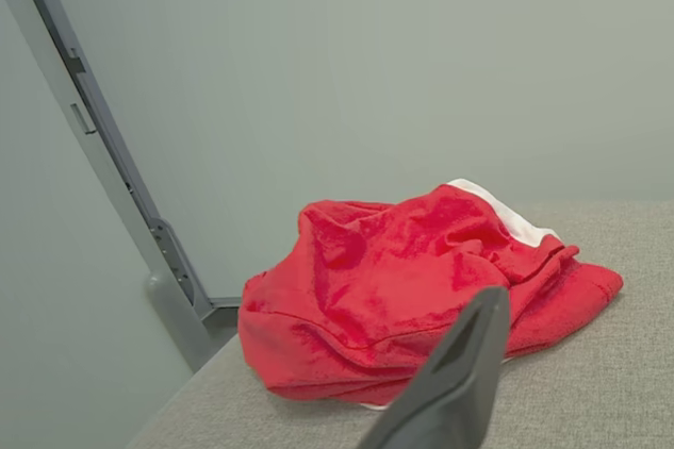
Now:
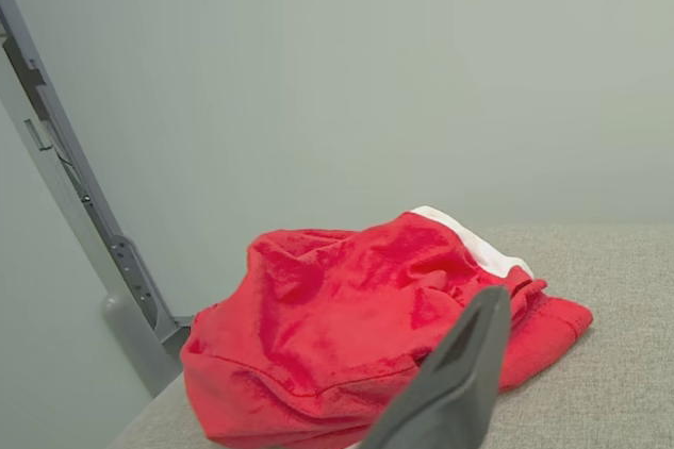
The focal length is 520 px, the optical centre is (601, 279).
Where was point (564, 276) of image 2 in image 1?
[593, 246]
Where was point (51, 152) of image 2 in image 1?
[96, 136]
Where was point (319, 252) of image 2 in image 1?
[362, 222]
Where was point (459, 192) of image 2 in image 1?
[483, 174]
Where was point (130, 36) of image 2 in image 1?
[166, 24]
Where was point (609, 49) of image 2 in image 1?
[631, 30]
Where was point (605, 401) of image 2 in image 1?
[637, 358]
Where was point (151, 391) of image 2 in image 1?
[192, 364]
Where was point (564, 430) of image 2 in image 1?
[599, 383]
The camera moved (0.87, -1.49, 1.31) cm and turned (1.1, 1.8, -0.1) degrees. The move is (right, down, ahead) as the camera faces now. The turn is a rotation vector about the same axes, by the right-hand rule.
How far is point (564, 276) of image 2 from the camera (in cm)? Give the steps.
Same point in image 1: (593, 246)
Lens distortion: small
Without the rotation = (593, 246) rotated by (-1.1, -1.8, 0.1) degrees = (577, 256)
Disparity in y = 256 - 276 = -20 px
Pixels from centre = 256 - 279 = -23 px
Depth = (focal length * move down - pixels from centre * move ahead) / disparity = (520 * (-1.49) - (-23) * 1.31) / (-20) = (-774.8 - (-30.13)) / (-20) = -744.67 / (-20) = 37.2 cm
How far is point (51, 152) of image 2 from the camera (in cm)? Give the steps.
Same point in image 1: (96, 136)
Lens distortion: too large to triangulate
Estimated depth: about 54.9 cm
